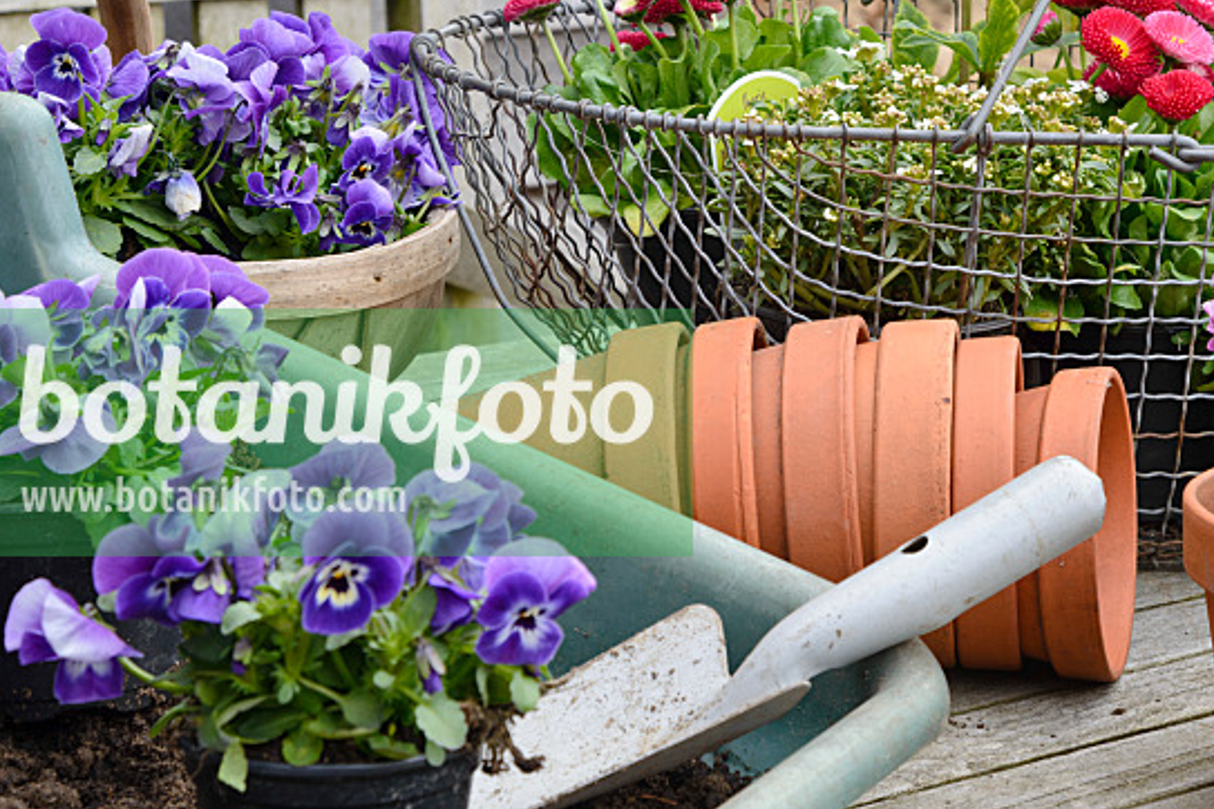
The garden trowel sits 74.3 centimeters from the camera.
